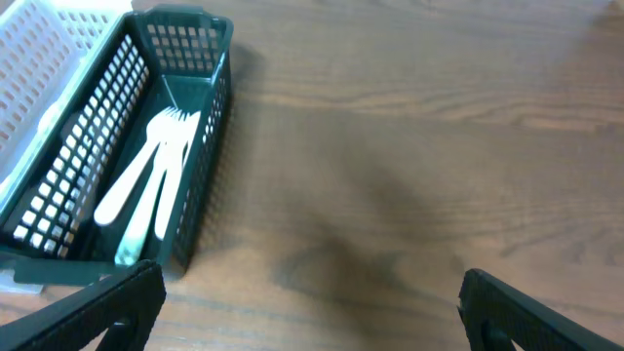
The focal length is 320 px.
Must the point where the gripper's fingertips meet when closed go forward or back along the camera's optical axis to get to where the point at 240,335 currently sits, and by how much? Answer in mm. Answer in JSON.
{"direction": "forward", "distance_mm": 174}

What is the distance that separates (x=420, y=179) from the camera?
0.360 metres

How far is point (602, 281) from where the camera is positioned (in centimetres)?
30.9

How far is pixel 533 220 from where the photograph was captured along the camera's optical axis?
34.0 cm

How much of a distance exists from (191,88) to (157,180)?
0.144 m

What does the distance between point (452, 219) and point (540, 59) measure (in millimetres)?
339

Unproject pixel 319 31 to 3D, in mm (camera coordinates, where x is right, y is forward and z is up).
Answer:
(16, 494, 223)

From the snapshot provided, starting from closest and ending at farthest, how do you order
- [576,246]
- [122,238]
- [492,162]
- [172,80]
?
[122,238] < [576,246] < [492,162] < [172,80]

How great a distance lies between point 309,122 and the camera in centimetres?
39.6

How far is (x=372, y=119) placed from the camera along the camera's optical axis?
1.326 feet

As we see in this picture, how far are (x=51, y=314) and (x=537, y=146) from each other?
18.84 inches

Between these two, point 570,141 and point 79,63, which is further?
point 79,63

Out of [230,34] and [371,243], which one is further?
[230,34]

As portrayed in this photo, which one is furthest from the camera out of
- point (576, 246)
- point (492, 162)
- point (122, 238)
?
point (492, 162)

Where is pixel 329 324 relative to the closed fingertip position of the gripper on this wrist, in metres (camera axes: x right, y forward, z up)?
(0.018, 0.182, -0.097)

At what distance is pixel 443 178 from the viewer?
0.362 metres

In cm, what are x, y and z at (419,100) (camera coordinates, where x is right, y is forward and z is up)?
(14.9, 42.5, 9.9)

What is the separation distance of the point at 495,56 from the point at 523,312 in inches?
20.74

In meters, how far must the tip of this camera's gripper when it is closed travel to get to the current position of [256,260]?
0.220

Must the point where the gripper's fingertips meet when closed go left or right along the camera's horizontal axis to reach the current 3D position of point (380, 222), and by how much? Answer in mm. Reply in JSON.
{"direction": "right", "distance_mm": 75}

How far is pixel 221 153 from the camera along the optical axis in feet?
1.199

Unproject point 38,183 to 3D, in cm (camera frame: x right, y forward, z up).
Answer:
(-21.3, 24.7, -0.8)

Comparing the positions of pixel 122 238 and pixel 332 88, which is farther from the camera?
pixel 332 88

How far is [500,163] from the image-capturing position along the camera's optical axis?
1.240ft

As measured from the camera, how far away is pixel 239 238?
0.314 m

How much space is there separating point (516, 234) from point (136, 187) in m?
0.402

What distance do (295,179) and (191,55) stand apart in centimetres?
20.8
